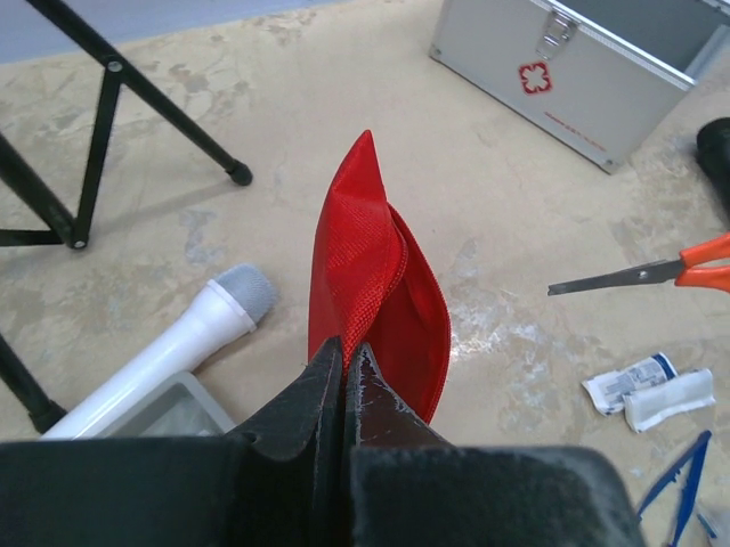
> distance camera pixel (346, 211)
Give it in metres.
0.166 m
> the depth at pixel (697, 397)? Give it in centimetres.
36.2 cm
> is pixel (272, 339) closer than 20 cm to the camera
No
